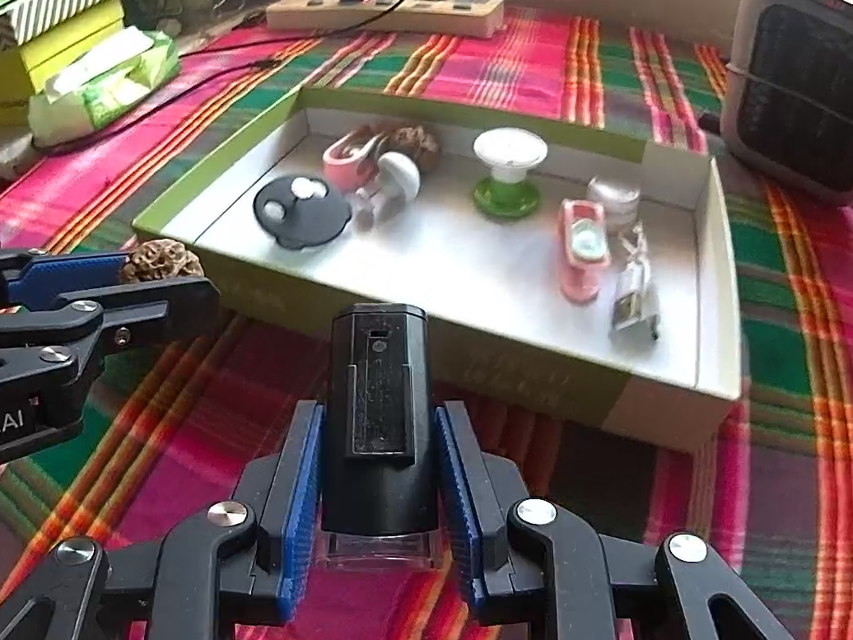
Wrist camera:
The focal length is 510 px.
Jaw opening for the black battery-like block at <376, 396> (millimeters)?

Approx. 23 millimeters

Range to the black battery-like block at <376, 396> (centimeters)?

Approx. 11.1 centimeters

